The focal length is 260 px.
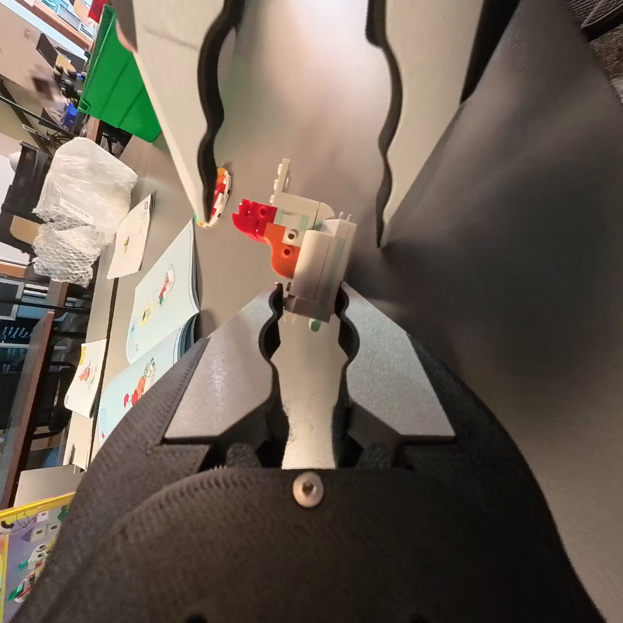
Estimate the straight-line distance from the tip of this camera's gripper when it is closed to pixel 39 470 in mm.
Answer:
597

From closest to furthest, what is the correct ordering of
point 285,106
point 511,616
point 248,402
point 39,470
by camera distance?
point 511,616
point 248,402
point 285,106
point 39,470

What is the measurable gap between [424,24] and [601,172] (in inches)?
3.15

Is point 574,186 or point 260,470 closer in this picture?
point 260,470

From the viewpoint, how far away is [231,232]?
0.25 metres

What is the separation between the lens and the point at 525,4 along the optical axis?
0.12 metres

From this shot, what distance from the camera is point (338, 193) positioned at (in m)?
0.17

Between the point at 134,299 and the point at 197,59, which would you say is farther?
the point at 134,299

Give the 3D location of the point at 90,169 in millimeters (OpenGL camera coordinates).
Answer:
(-362, 232, -428)

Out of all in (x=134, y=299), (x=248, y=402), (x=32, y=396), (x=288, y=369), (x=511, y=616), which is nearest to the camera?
(x=511, y=616)

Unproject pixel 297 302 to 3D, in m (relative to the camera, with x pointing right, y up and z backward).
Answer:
(-0.007, 0.004, -0.124)

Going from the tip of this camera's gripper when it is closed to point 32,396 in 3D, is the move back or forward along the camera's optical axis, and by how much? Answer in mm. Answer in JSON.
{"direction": "forward", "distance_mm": 1491}

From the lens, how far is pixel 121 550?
1.68 inches

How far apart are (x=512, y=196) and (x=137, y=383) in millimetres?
321

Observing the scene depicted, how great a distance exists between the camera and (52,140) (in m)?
4.38

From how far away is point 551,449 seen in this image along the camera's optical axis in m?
0.09

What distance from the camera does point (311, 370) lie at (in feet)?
0.52

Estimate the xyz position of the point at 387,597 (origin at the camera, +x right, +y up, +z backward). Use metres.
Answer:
(0.011, -0.042, -0.038)

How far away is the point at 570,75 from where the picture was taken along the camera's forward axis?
103 millimetres

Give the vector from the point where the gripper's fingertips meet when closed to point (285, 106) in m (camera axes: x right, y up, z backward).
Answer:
(-0.023, 0.163, -0.075)

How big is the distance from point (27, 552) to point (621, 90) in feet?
1.91

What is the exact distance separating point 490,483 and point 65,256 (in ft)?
2.40

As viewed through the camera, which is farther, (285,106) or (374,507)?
(285,106)

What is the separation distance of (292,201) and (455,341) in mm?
100

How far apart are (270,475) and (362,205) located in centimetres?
14.7

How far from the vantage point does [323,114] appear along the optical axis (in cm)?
19.4

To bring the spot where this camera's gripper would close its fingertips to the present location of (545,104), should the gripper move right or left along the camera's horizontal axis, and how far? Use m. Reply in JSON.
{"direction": "right", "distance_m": 0.095}
